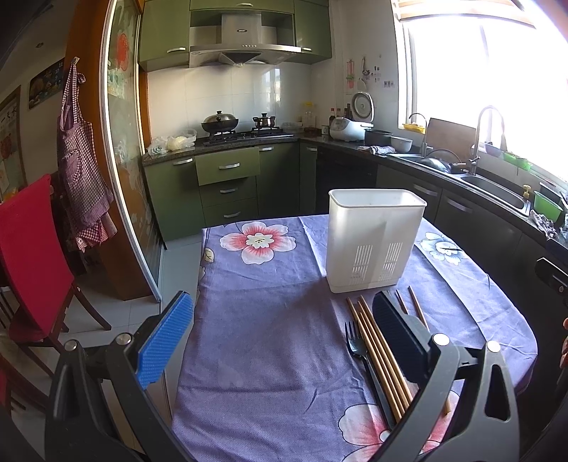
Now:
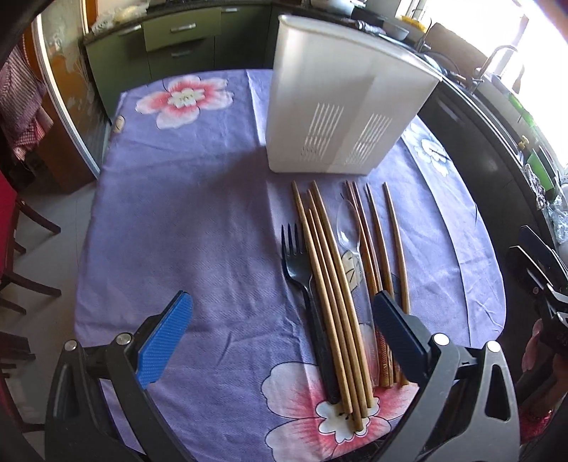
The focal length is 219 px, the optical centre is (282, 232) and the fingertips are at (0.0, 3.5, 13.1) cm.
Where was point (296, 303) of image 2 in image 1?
[359, 368]
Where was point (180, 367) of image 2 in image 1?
[277, 415]
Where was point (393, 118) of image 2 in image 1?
[403, 242]
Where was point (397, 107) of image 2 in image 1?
[403, 235]
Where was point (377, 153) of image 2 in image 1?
[399, 268]
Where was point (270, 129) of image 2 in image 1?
[330, 267]
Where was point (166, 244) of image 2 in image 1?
[267, 339]
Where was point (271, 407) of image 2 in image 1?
[346, 438]
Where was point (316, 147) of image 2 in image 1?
[359, 273]
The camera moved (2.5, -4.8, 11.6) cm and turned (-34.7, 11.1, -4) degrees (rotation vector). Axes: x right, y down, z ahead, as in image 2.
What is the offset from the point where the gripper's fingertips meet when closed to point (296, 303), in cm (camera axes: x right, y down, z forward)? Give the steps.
Match in image 1: (359, 368)
Lens distortion: too large to triangulate
Estimated depth ≈ 18.0 cm
Right of the camera ≈ 1.2 cm
Down from the camera ≈ 6.0 cm
Offset = (right, down, depth) - fingertips = (1.2, 6.0, 18.0) - (0.0, 3.5, 13.1) = (1.2, 2.5, 4.9) cm
Between the fingers? no
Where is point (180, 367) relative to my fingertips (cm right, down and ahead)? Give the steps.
Match in image 1: (277, 415)
Lens distortion: too large to triangulate
Estimated depth ≈ 14.0 cm
Right of the camera ≈ -8.3 cm
Down from the camera ≈ 11.0 cm
Offset = (right, down, depth) - fingertips = (-8.3, 11.0, 14.0) - (0.0, 3.5, 13.1) = (-8.3, 7.5, 0.9) cm
Between the fingers? no
